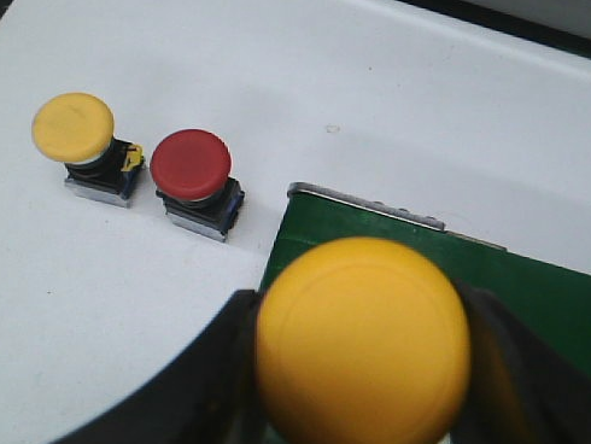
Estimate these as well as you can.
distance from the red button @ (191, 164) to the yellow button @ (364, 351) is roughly 20.8 centimeters
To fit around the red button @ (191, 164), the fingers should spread 3.8 centimeters.
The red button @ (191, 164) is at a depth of 28.9 centimeters.
